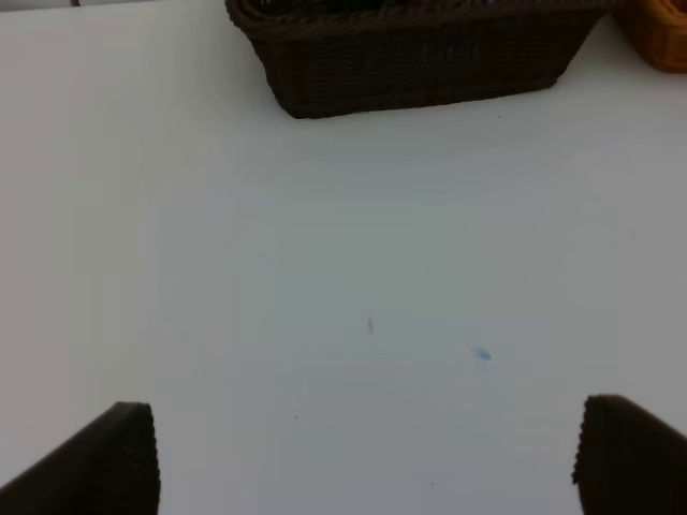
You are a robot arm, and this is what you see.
Prompt: Say how far the dark basket at pixel (419, 63) is from the point at (542, 359).
(1) 15.5 centimeters (2) 25.0 centimeters
Response: (2) 25.0 centimeters

Prompt: Estimate depth: the dark basket at pixel (419, 63).
(1) 51.3 centimeters (2) 26.9 centimeters
Response: (1) 51.3 centimeters

Prompt: How long would a straight line from the point at (291, 398) to the point at (105, 107) be?
(1) 13.6 centimeters (2) 21.0 centimeters (3) 32.3 centimeters
Response: (3) 32.3 centimeters

Prompt: Estimate the camera's range to the point at (580, 358).
(1) 100.5 centimeters (2) 63.8 centimeters (3) 25.8 centimeters (4) 40.6 centimeters
Response: (4) 40.6 centimeters

Prompt: Estimate how far from the lens the point at (354, 385) is.
(1) 39.3 centimeters (2) 23.1 centimeters
Response: (1) 39.3 centimeters

Prompt: From this vantage point, how far off is the point at (542, 359)?
(1) 15.2 centimeters (2) 66.2 centimeters (3) 24.8 centimeters (4) 40.5 centimeters
Response: (4) 40.5 centimeters

Prompt: Guess how far the point at (291, 398) is from the lens.
(1) 38.7 centimeters (2) 25.7 centimeters
Response: (1) 38.7 centimeters

